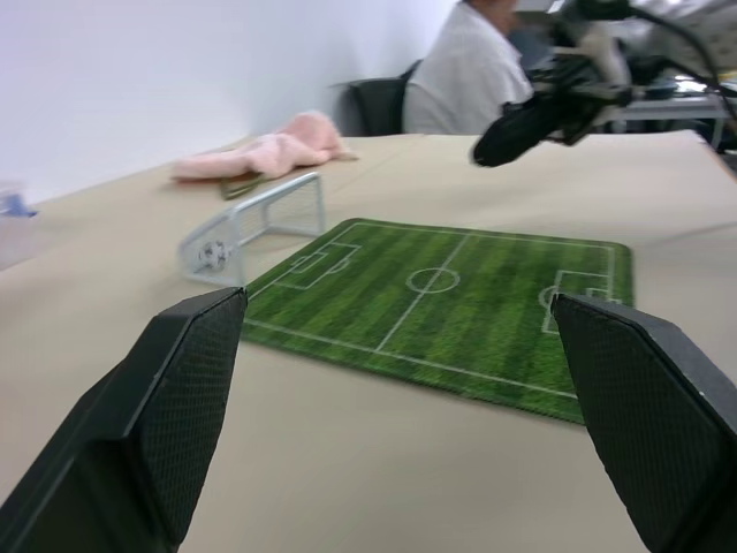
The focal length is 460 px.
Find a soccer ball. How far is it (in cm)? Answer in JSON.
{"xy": [213, 254], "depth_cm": 34.0}
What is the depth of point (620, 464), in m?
0.076
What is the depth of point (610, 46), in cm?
30.0
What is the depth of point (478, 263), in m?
0.318
